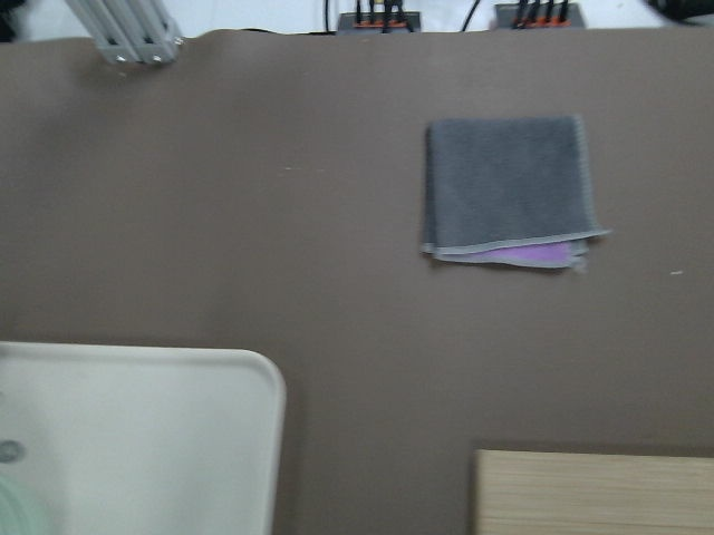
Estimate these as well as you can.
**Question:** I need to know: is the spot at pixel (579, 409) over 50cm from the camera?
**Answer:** No

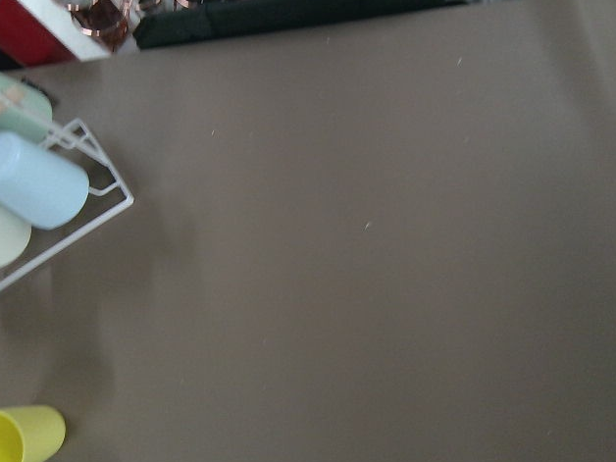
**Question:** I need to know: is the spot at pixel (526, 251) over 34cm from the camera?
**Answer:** Yes

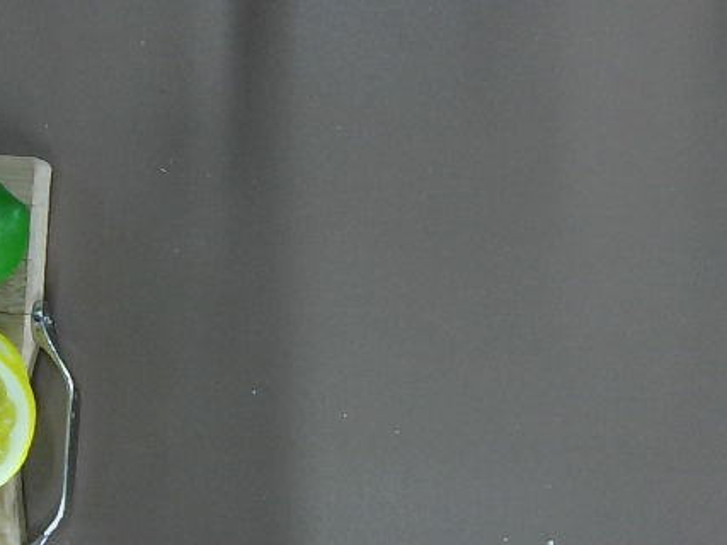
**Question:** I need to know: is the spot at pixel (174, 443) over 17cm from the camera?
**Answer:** Yes

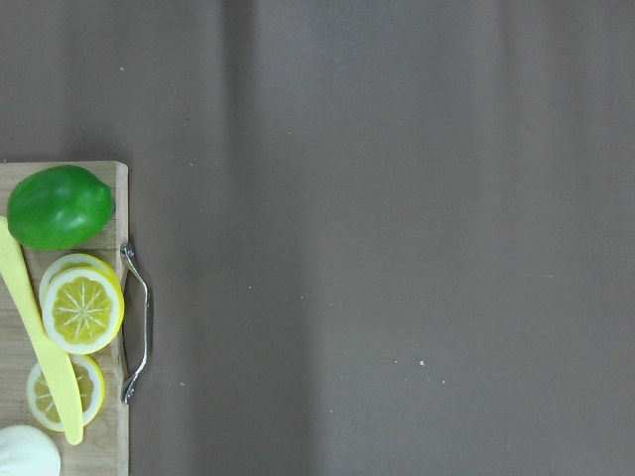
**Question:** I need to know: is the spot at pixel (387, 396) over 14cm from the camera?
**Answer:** Yes

